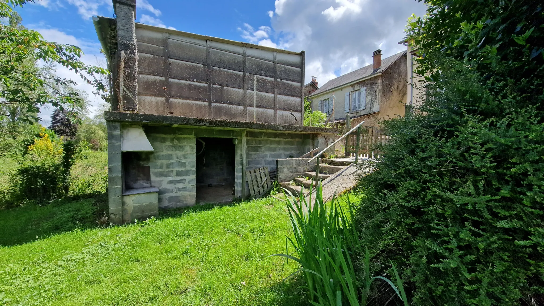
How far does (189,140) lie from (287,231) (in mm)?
3511

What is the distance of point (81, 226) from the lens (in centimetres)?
411

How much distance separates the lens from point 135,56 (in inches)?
193

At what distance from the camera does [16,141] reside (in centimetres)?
863

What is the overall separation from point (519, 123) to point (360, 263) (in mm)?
1109

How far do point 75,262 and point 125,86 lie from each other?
144 inches

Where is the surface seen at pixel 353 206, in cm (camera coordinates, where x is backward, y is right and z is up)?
(-187, 73, -48)

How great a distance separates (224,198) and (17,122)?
7.56 metres

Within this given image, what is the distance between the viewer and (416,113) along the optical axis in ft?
4.88

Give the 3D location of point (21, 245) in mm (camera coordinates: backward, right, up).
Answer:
(-3402, -4087, -1510)

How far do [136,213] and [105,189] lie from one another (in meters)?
3.36

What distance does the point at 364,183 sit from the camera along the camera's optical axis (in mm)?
1622

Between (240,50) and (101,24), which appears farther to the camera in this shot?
(240,50)

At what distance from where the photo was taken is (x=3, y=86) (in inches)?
312

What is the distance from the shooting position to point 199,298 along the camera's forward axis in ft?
6.79

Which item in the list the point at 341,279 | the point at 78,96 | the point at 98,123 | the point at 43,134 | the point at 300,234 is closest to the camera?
the point at 341,279

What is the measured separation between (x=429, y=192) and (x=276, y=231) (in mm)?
2563

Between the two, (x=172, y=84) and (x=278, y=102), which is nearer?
(x=172, y=84)

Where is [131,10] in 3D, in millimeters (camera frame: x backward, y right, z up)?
(-4898, -3305, 3339)

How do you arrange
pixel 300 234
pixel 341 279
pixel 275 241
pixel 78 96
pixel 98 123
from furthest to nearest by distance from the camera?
pixel 98 123 → pixel 78 96 → pixel 275 241 → pixel 300 234 → pixel 341 279

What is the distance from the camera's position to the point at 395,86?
12672 mm

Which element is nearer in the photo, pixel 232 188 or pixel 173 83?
pixel 173 83

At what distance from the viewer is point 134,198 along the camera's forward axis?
4.39 m
